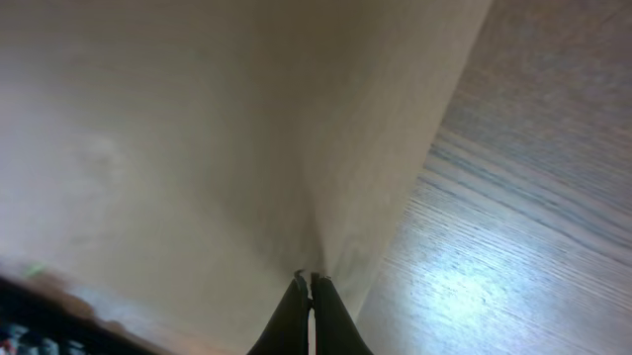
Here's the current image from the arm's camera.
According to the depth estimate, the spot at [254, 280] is 274 mm from the camera.
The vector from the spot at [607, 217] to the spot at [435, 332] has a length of 143 mm.
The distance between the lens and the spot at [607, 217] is 193 mm.
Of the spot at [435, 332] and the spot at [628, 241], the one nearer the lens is the spot at [628, 241].
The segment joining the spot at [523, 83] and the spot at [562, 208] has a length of 83 mm.
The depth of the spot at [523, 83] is 175 mm.
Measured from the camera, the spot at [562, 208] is 197 mm away.
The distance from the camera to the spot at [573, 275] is 212 mm.
